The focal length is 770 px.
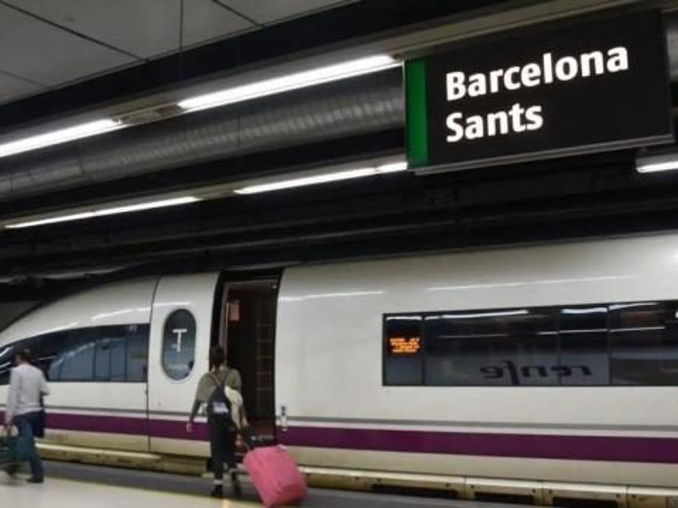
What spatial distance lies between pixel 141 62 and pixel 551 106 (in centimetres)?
378

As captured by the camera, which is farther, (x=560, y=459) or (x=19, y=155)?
(x=19, y=155)

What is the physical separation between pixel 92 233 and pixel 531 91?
11.2 meters

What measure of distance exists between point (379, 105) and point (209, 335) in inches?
134

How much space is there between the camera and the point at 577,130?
3876mm

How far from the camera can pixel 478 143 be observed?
412 centimetres

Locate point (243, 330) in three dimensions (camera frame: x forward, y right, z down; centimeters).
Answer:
(1128, -140, 113)

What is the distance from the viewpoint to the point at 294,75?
4.36 metres

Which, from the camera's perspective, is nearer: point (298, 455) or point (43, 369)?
point (298, 455)

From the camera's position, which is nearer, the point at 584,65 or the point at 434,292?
the point at 584,65

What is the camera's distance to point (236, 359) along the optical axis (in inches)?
440

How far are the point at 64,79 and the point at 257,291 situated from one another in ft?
17.5

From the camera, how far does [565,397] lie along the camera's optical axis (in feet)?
21.3

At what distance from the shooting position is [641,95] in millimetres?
3755

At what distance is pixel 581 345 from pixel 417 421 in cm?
161

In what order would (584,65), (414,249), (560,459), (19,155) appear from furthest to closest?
(19,155) > (414,249) > (560,459) > (584,65)

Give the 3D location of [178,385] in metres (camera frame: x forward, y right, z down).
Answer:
(8.46, -1.77, 1.46)

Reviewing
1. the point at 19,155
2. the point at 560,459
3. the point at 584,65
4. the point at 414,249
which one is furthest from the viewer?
the point at 19,155

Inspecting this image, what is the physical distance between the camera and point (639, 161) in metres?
6.36

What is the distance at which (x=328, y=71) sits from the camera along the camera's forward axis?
4.30m

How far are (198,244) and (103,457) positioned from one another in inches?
176

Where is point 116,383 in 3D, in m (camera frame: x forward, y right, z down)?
(8.99, -2.62, 1.52)

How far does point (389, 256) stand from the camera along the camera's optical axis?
25.1ft
